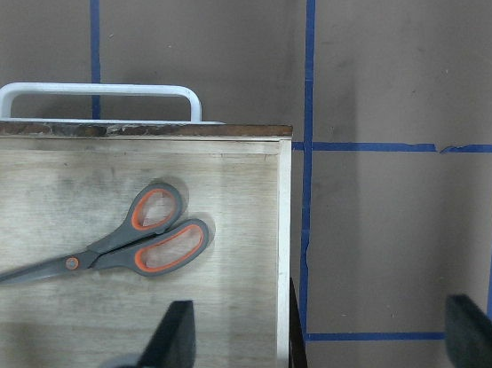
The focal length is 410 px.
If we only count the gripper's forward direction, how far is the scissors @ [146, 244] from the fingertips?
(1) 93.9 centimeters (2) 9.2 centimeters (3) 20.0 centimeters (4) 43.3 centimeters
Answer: (3)
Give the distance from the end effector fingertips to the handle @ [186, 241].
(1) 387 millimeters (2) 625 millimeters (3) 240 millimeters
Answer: (3)
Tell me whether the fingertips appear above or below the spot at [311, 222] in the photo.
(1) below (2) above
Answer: (1)
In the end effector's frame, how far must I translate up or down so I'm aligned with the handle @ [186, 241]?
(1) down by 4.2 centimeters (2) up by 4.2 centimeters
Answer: (1)
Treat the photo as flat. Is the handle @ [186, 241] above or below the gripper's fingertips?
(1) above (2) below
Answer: (1)
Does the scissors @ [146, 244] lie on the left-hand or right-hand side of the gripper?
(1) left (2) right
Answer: (1)
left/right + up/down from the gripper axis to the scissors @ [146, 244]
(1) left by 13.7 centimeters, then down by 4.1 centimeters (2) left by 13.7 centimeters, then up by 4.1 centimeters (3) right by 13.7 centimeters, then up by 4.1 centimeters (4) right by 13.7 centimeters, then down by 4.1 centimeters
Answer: (1)
